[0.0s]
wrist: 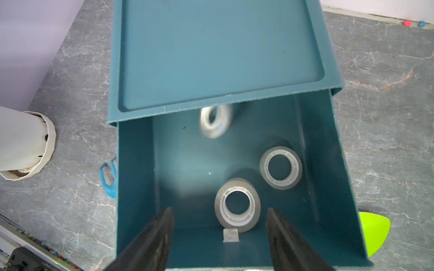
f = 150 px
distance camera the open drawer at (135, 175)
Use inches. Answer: Depth: 5.8 in.
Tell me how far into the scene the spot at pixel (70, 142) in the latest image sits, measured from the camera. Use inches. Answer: Its depth is about 15.2 in.
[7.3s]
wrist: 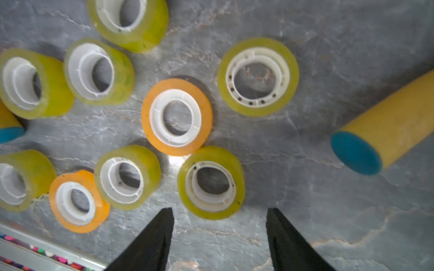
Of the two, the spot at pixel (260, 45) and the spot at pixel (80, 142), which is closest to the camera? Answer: The spot at pixel (260, 45) is closer.
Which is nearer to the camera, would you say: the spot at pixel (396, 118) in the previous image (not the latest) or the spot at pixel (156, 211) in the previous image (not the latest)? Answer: Looks like the spot at pixel (156, 211) in the previous image (not the latest).
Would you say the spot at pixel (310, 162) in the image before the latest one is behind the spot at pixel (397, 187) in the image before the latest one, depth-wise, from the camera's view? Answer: No.
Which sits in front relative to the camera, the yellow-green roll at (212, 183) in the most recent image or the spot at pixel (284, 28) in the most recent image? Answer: That's the spot at pixel (284, 28) in the most recent image.
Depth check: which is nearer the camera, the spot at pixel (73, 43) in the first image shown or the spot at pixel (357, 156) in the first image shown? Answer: The spot at pixel (357, 156) in the first image shown is closer to the camera.
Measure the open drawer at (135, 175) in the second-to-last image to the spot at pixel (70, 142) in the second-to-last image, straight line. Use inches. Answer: roughly 15.1 in
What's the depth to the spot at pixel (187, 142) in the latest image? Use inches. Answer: Somewhere near 4.5 in.
